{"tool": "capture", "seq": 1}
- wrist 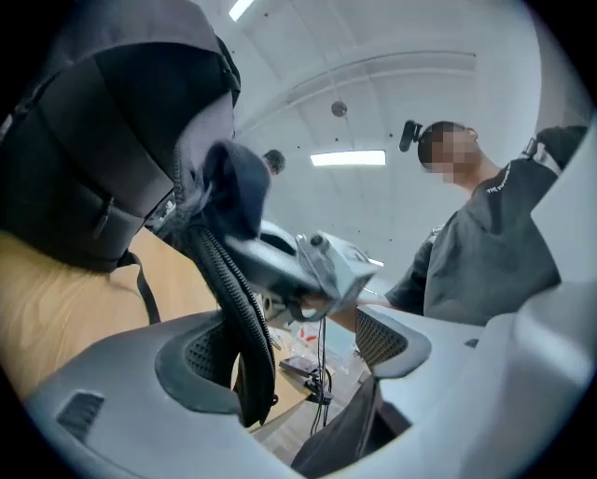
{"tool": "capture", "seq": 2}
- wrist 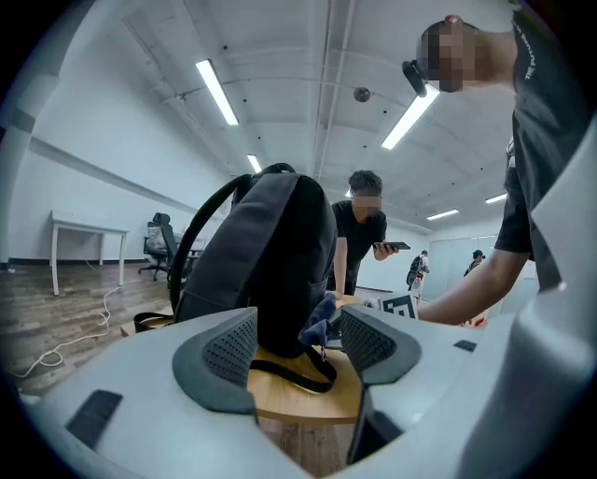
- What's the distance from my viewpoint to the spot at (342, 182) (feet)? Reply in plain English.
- About 15.4 ft.
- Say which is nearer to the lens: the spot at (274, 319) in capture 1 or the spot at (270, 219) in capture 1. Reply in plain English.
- The spot at (274, 319) in capture 1, by the look of it.
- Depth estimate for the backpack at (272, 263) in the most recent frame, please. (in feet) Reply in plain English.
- Around 0.9 ft.
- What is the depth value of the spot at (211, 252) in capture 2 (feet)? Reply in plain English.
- 0.5 ft, roughly.
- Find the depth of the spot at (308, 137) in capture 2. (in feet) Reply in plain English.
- That's 9.0 ft.
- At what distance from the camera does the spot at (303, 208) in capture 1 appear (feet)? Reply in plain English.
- That's 17.8 ft.
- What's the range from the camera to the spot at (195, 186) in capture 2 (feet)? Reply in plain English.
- Somewhere near 10.1 ft.
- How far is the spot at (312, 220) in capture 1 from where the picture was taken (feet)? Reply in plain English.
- Looks like 19.0 ft.
